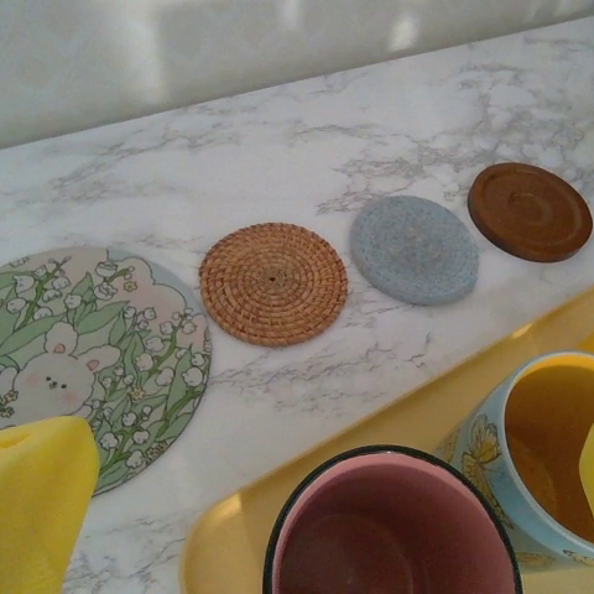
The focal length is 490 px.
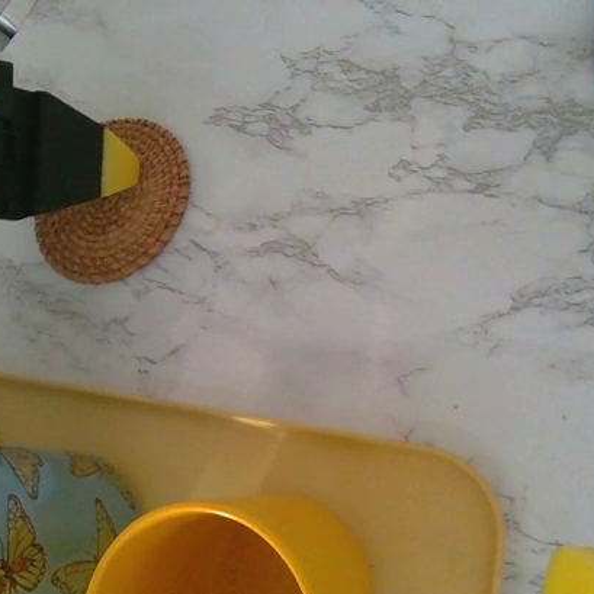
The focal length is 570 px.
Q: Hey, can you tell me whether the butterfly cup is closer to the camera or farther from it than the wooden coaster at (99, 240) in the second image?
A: closer
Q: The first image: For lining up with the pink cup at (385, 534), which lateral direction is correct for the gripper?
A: right
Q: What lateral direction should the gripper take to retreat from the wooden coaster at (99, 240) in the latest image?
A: right
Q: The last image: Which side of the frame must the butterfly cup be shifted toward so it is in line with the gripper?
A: right
